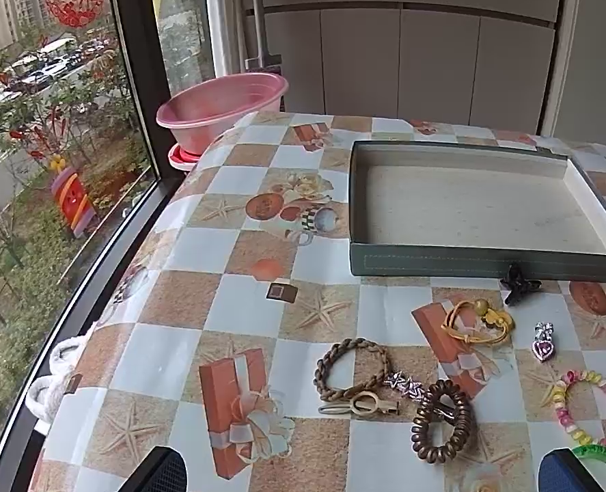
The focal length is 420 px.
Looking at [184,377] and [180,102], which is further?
[180,102]

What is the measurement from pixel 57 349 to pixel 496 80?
5.424 feet

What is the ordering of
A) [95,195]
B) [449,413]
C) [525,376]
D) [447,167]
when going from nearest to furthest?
[449,413], [525,376], [447,167], [95,195]

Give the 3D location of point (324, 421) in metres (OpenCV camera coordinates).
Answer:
(0.013, 0.119, 0.269)

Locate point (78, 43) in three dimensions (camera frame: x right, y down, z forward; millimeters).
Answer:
(-597, -557, 908)

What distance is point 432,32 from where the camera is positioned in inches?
53.84

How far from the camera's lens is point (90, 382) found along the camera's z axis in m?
0.304

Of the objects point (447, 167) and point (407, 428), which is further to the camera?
point (447, 167)

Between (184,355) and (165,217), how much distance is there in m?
0.215

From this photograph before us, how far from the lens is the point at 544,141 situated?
589mm

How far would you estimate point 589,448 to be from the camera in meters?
0.214

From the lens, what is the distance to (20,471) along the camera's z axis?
63.4 cm

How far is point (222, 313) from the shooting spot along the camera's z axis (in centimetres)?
34.9

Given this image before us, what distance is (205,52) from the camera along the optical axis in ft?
5.196

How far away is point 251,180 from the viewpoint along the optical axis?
20.20 inches

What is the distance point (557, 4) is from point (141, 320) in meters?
1.628

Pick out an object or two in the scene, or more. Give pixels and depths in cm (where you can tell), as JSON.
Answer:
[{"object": "yellow bracelet", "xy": [479, 318]}, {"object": "brown coil tie", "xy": [443, 421]}, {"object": "black clip", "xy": [520, 284], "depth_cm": 33.1}, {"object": "pink basin", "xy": [223, 108]}, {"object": "empty grey tray", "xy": [492, 262], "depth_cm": 34.7}, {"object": "braided brown bracelet", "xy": [352, 366]}]

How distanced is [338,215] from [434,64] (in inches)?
50.39
